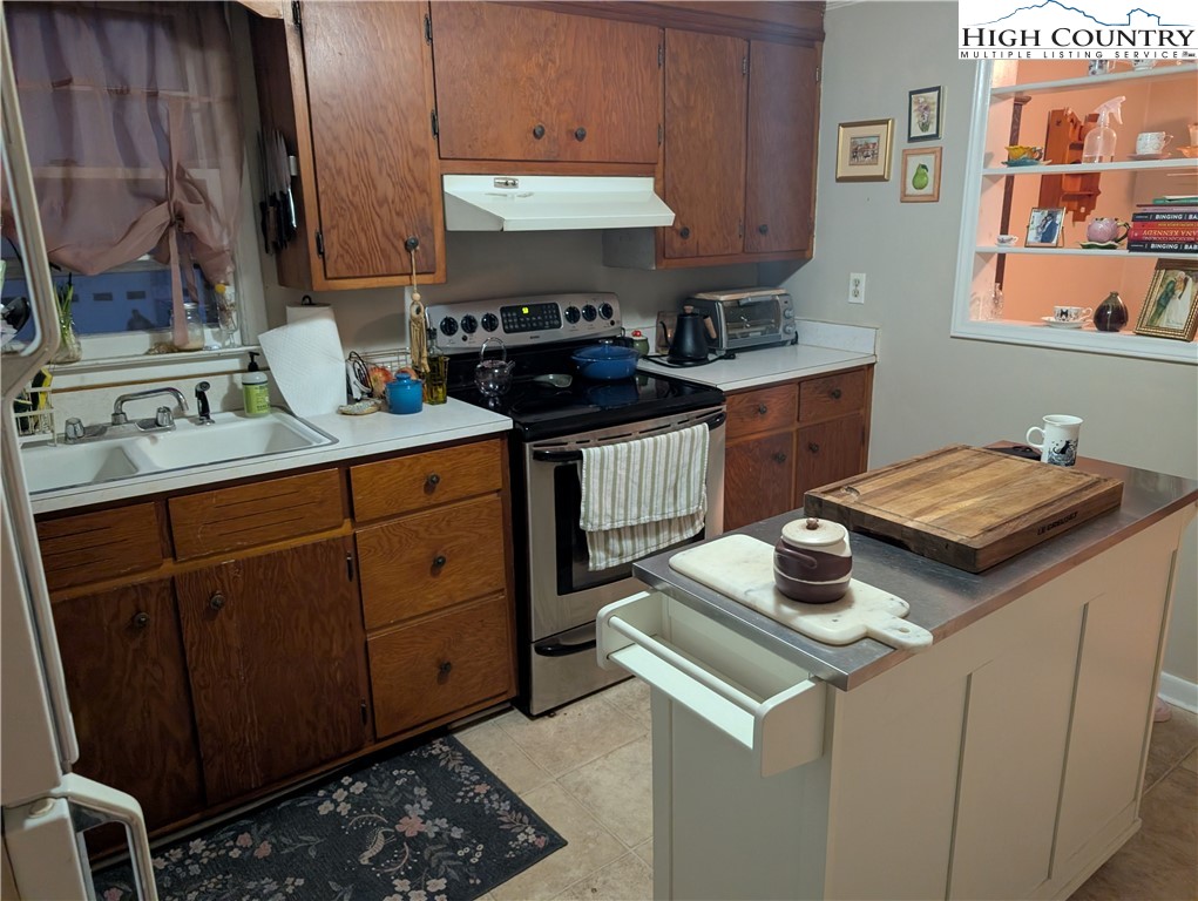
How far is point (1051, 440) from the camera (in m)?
1.78
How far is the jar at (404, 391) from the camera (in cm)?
237.6
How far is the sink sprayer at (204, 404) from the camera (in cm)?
227.0
